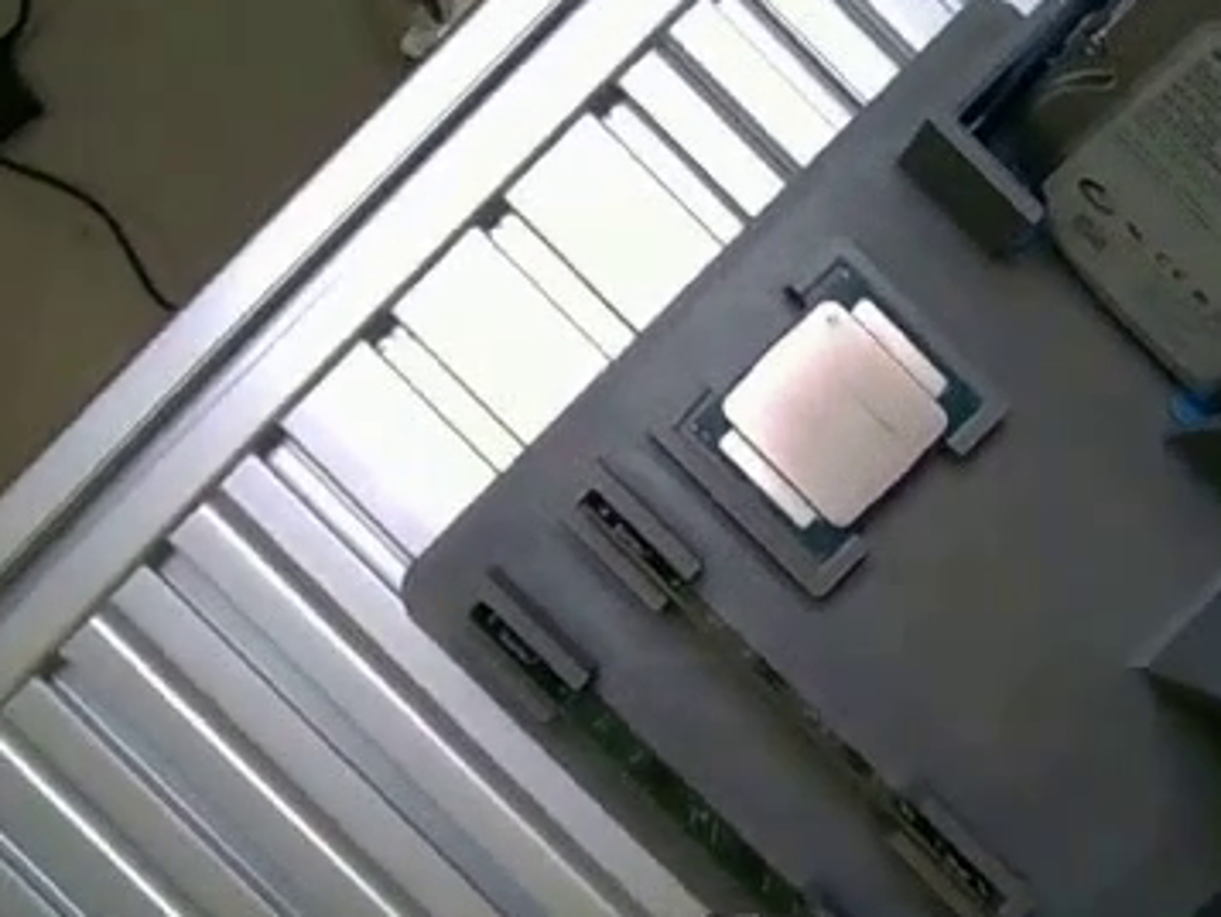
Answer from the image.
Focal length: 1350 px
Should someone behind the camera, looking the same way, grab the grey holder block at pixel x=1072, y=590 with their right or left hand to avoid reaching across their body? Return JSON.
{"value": "right"}
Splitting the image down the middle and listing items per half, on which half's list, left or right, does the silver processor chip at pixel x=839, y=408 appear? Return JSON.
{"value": "right"}
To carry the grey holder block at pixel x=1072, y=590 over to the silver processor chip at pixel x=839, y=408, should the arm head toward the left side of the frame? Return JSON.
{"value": "yes"}
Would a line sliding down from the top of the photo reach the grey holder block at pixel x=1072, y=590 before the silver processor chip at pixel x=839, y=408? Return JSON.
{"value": "no"}
